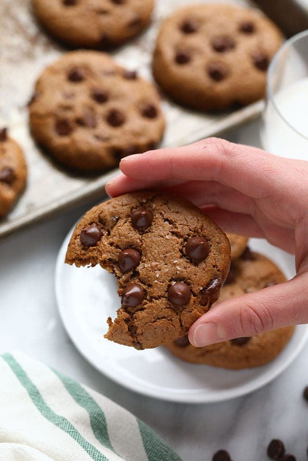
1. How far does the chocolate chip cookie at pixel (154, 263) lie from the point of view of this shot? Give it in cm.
It's about 39.8 centimetres away.
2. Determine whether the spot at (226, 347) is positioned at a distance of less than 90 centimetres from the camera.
yep
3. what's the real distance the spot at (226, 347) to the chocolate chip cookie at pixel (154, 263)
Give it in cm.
Close to 11.5 centimetres.
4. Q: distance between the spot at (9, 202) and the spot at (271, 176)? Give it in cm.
About 20.4 centimetres apart.
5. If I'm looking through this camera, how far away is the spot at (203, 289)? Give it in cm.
It's about 39.5 centimetres away.
